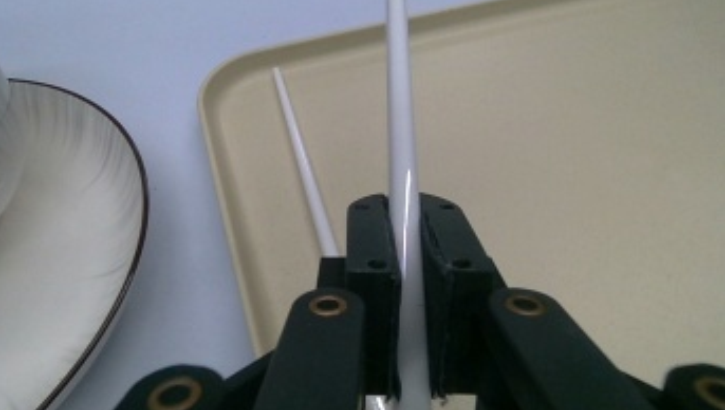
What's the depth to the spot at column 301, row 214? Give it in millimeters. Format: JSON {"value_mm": 189}
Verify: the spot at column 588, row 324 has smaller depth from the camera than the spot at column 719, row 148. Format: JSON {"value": true}
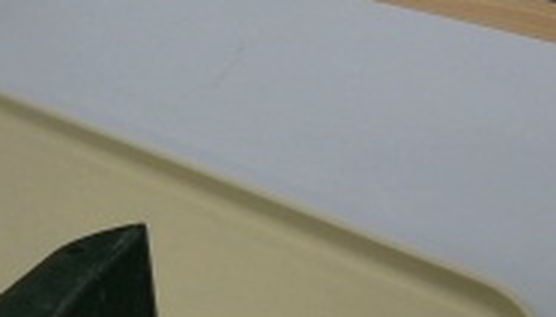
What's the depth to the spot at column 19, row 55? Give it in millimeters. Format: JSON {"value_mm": 454}
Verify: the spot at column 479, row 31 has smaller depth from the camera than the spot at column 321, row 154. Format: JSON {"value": false}
